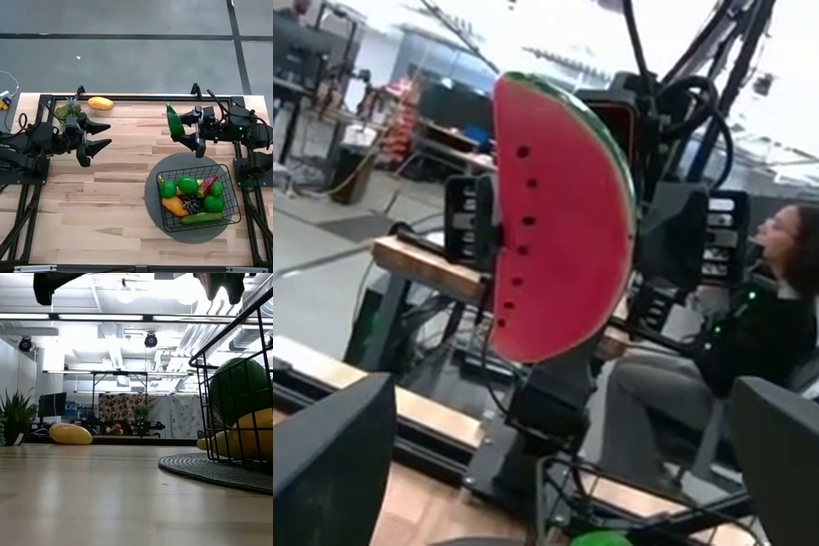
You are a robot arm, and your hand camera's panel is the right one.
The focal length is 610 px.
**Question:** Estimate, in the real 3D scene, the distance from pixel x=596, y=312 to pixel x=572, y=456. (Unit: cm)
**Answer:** Best guess: 40.9 cm.

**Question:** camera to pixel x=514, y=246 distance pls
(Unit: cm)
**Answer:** 31.9 cm, roughly.

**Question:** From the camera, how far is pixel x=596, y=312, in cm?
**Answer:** Depth: 31.0 cm.

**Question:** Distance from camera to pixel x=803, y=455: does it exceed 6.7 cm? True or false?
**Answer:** true

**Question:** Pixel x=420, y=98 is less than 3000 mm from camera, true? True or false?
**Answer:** false

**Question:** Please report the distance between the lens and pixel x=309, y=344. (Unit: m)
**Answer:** Pixel x=309, y=344 sits about 2.901 m away.

